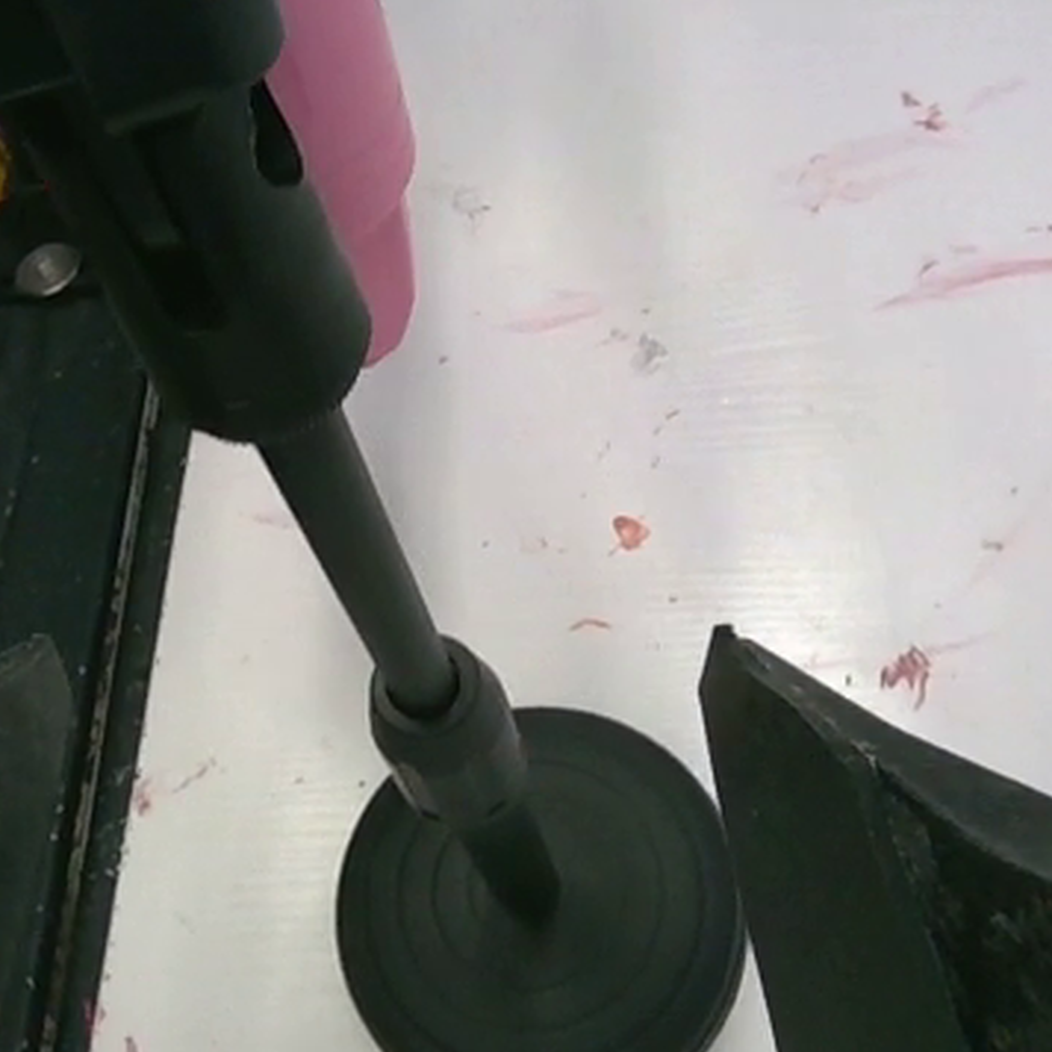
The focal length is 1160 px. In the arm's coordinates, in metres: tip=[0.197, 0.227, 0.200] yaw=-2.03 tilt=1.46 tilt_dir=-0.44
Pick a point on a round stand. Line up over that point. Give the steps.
Round stand: pixel (549, 1026)
Going straight down, the gripper lands at: (381, 669)
Offset right in the image ≈ 0.001 m
Offset up in the image ≈ -0.014 m
Image right, in the arm's axes = (cos(yaw), sin(yaw)) = (cos(-2.03), sin(-2.03)) = (-0.443, -0.896)
Image up, in the arm's axes = (-sin(yaw), cos(yaw)) = (0.896, -0.443)
Move = offset right * image right + offset up * image up = 0.001 * (-0.443, -0.896) + (-0.014) * (0.896, -0.443) = (-0.013, 0.005) m
New position = tip + move = (0.197, 0.227) + (-0.013, 0.005) = (0.184, 0.232) m
Length of the move = sqrt((-0.013)^2 + 0.005^2) = 0.014 m
Lined up before moving (within 0.02 m)? 0.014 < 0.02, so yes
